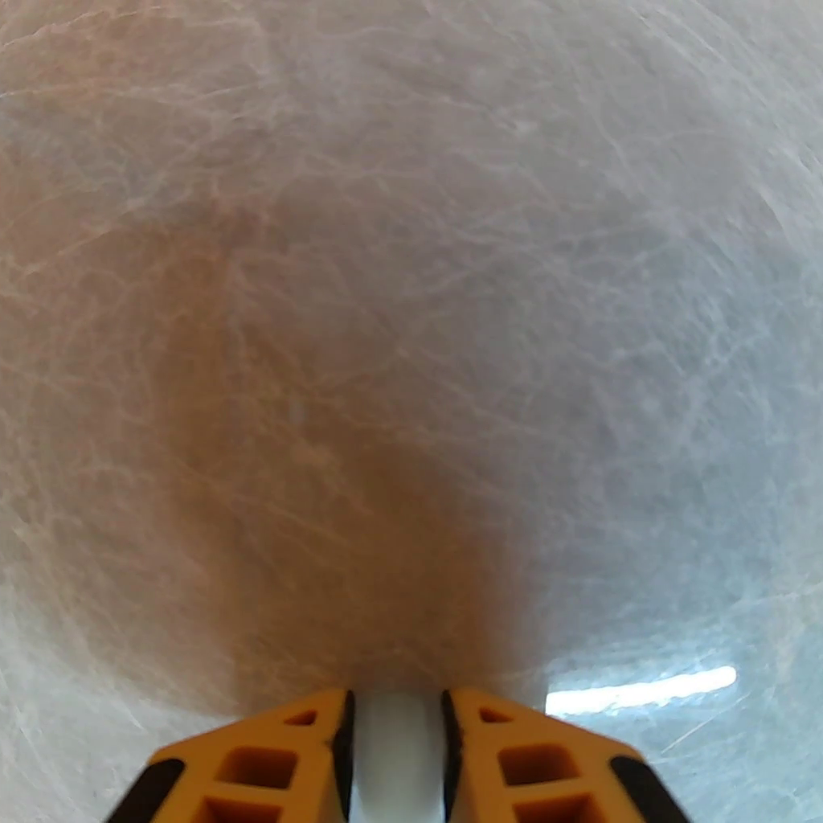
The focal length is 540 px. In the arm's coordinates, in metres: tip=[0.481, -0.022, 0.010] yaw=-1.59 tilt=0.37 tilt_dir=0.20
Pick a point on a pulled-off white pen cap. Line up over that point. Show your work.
Pulled-off white pen cap: pixel (399, 763)
Going straight down, the gripper lands at: (356, 681)
Error right in the image ≈ 0.008 m
Error up in the image ≈ -0.022 m
Image right, in the arm's axes = (cos(yaw), sin(yaw)) = (cos(-1.59), sin(-1.59)) = (-0.019, -1.000)
Image up, in the arm's axes = (-sin(yaw), cos(yaw)) = (1.000, -0.019)
Move = error right · image right + error up · image up = 0.008 · (-0.019, -1.000) + (-0.022) · (1.000, -0.019) = (-0.022, -0.008) m
Target = tip + move = (0.481, -0.022) + (-0.022, -0.008) = (0.459, -0.030) m
Length of the move = √((-0.022)² + (-0.008)²) = 0.023 m
Already lined up (within 0.02 m)? 0.023 ≥ 0.02, so no
